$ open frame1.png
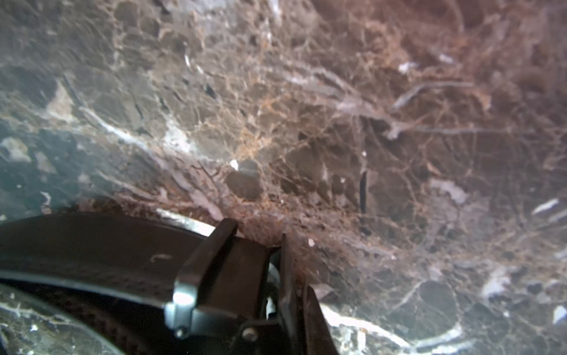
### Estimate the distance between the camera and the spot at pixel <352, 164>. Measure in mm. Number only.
81

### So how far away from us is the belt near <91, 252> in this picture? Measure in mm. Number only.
76

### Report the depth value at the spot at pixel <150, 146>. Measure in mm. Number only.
88

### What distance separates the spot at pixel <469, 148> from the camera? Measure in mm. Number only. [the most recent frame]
75

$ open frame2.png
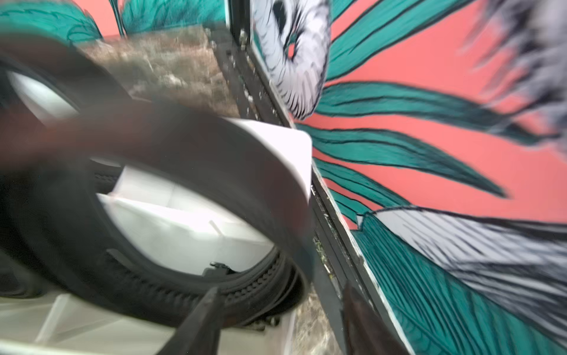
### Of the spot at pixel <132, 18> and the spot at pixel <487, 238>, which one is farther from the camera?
spot at pixel <132, 18>

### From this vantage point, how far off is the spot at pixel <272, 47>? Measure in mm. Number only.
319

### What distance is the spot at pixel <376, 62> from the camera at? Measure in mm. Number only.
162

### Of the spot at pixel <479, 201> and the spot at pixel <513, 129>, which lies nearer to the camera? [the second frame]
spot at pixel <513, 129>

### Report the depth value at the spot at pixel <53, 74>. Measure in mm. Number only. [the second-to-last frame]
84

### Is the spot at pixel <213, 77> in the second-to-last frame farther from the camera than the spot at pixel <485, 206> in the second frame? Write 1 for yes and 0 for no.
0

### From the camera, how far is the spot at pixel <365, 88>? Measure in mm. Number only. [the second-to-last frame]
74

